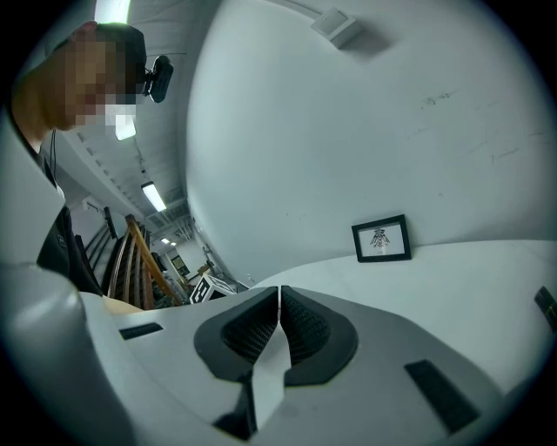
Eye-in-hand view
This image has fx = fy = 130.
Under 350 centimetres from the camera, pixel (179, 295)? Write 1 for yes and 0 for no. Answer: 1
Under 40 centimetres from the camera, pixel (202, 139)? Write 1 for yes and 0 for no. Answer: 0
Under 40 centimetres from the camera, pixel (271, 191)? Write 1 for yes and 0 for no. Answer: 0
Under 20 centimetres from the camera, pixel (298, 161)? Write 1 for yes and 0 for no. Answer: 0
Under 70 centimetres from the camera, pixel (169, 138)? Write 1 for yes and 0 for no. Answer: 0
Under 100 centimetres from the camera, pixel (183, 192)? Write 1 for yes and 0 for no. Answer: 0
